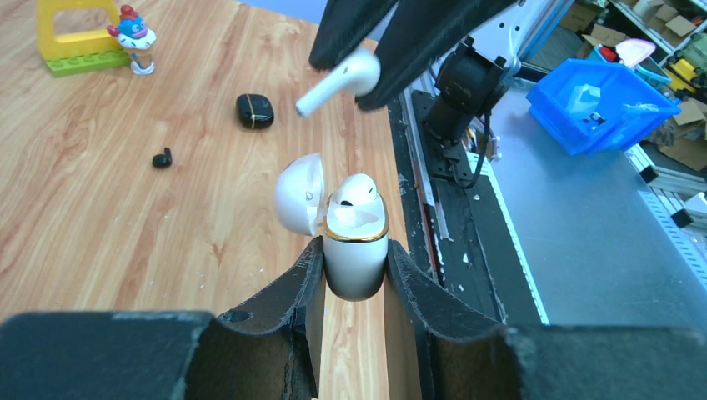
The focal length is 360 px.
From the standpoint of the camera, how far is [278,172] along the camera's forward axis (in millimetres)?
426

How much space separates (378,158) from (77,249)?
0.345 m

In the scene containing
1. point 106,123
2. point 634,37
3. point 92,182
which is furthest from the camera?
point 634,37

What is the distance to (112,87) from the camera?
0.424 meters

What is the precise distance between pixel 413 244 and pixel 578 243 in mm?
269

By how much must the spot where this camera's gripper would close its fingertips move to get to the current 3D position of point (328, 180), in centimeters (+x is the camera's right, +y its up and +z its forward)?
(-3.7, 4.6, 29.5)

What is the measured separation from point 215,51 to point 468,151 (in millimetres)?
415

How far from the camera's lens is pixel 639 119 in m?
0.635

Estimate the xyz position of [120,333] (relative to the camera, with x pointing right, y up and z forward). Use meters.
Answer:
(-0.022, -0.012, 0.033)

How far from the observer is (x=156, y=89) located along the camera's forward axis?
445 mm

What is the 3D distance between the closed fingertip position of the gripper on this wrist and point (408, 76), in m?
0.069

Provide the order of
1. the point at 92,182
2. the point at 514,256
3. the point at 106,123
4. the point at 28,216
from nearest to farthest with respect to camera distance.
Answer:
1. the point at 28,216
2. the point at 92,182
3. the point at 106,123
4. the point at 514,256

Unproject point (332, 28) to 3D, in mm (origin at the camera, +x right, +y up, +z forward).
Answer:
(-9, 55, 112)

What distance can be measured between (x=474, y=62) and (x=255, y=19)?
39.1 cm

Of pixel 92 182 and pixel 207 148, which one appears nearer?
pixel 92 182

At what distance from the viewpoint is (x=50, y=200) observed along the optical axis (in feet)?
1.055

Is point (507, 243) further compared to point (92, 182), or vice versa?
point (507, 243)

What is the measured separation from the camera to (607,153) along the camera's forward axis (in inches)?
28.62

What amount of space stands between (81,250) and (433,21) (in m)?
0.338

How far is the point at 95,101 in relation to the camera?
0.405 meters

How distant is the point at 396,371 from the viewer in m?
0.096

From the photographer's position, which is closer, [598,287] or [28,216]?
[28,216]

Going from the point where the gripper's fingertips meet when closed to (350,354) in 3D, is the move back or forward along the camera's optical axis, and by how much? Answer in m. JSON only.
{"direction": "forward", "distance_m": 0.174}

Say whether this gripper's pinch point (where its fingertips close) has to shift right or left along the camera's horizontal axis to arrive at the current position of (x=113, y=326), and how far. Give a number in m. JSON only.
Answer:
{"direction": "left", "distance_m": 0.022}

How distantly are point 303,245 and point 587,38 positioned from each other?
4.521 meters

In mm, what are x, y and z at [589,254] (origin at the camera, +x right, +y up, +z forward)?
(331, -74, 514)

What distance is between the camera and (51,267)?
289 mm
